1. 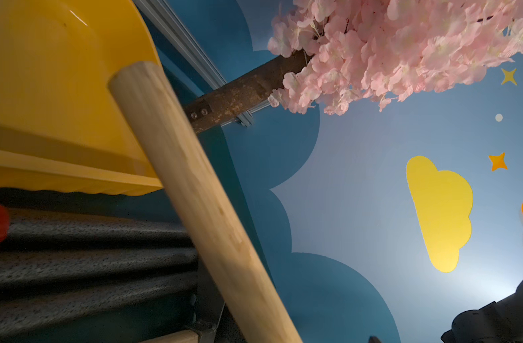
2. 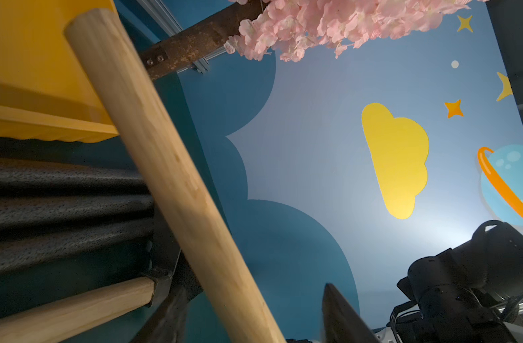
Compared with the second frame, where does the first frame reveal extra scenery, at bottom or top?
top
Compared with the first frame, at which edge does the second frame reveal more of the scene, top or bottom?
bottom
